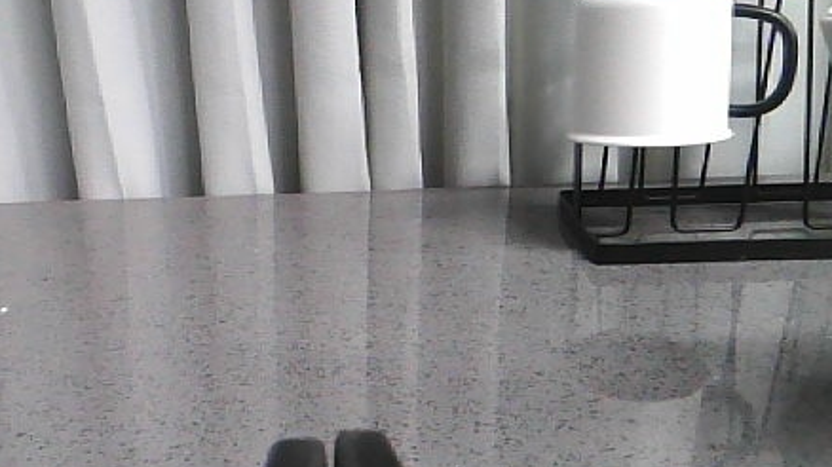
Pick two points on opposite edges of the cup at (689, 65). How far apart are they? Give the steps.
Real size: about 12.4 cm
Opposite edges: (574, 65), (794, 65)
Apparent size = 794 - 574 = 220 px
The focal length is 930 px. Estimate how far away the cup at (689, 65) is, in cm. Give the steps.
Distance = focal length * real size / apparent size = 930 * 12.4 / 220 = 52.4 cm
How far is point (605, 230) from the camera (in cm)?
62.9
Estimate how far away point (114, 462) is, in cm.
37.8
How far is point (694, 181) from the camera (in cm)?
70.0
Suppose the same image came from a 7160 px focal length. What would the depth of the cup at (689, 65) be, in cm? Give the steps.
Distance = focal length * real size / apparent size = 7160 * 12.4 / 220 = 403.6 cm
